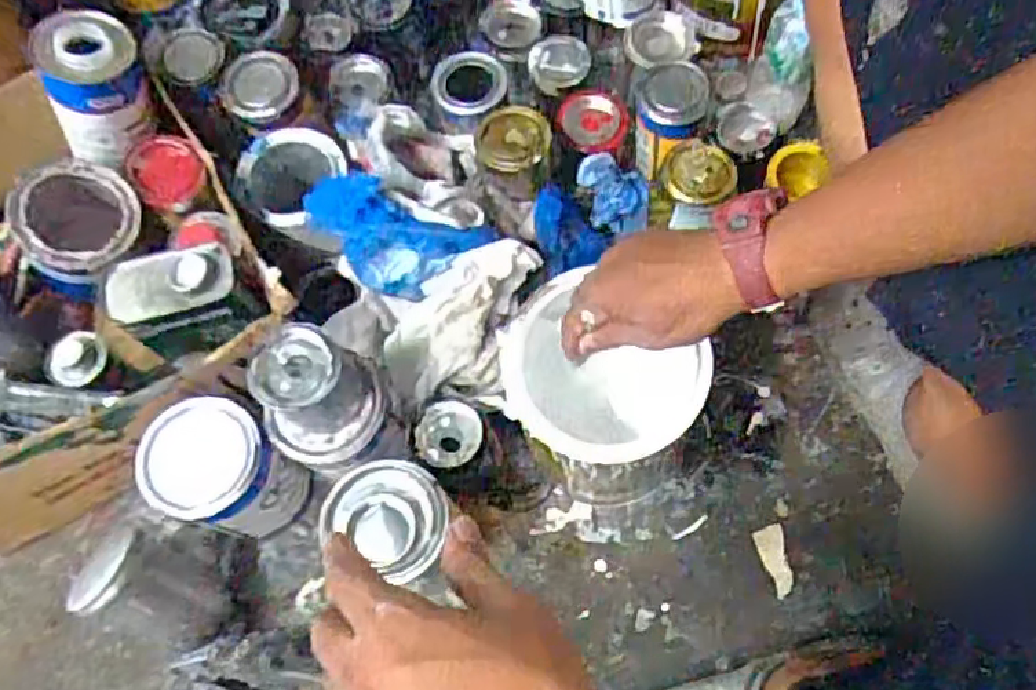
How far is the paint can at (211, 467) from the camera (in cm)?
80.8
